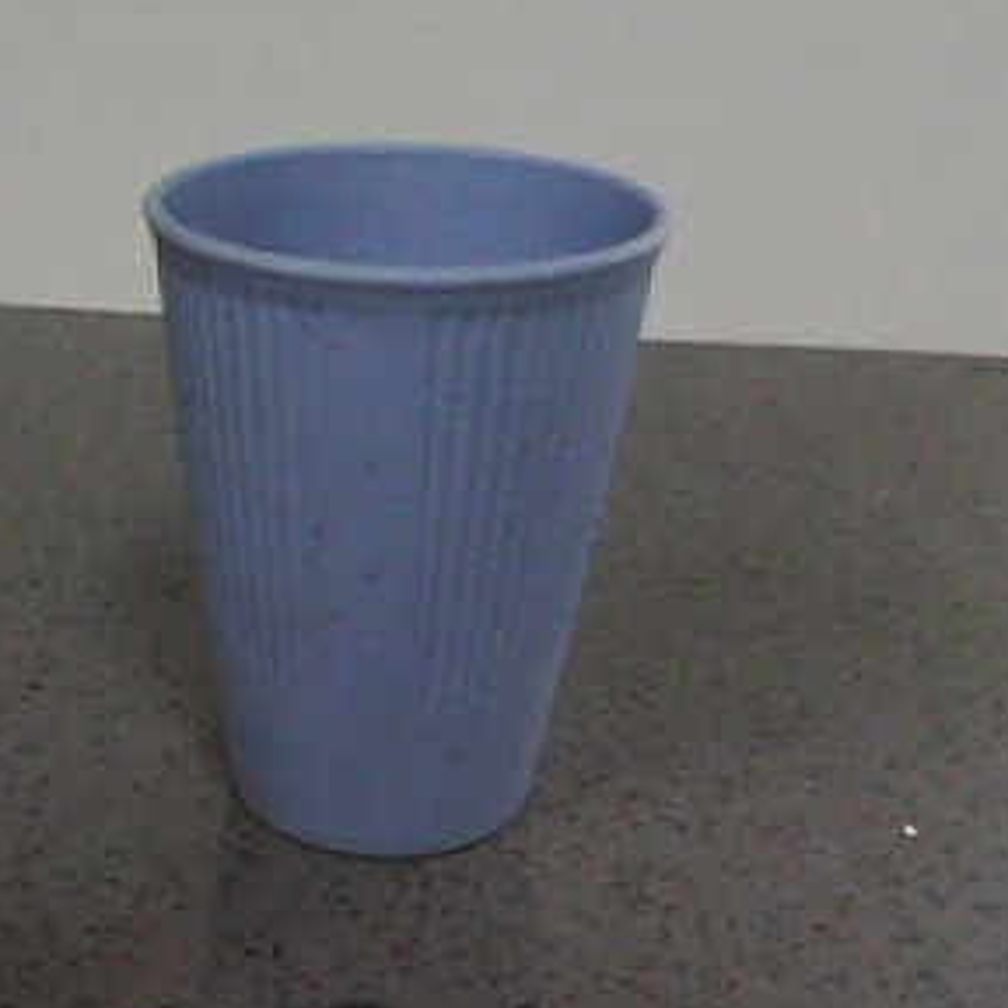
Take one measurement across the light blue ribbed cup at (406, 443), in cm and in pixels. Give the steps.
Real span ≈ 12.3 cm
Endpoints: (406, 145), (406, 852)
Apparent span = 852 - 145 = 707 px
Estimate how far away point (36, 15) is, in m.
0.527
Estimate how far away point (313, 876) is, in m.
0.290
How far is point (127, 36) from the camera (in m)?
0.526
